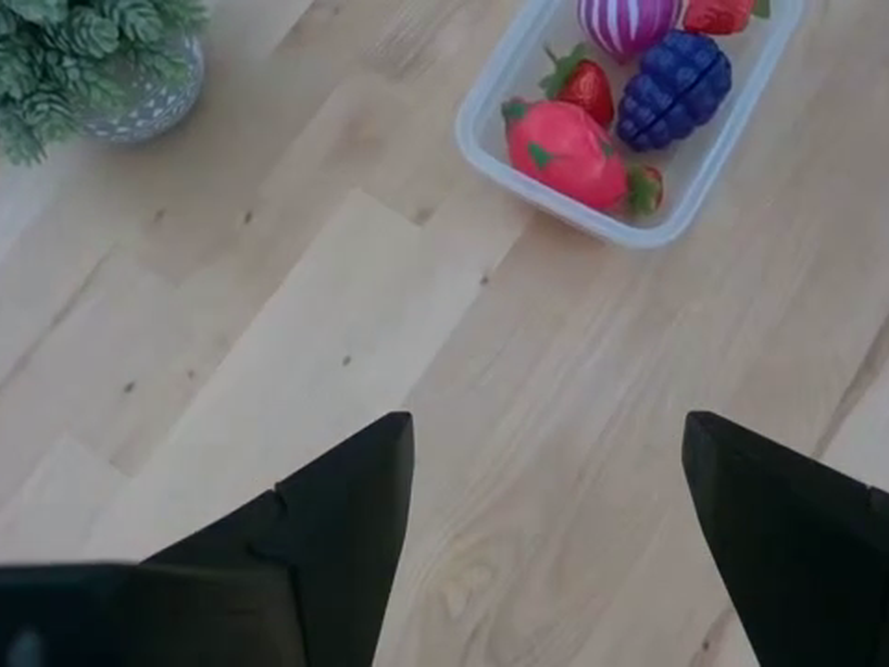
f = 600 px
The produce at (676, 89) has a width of 4 centimetres.
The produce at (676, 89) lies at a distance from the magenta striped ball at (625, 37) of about 4 centimetres.
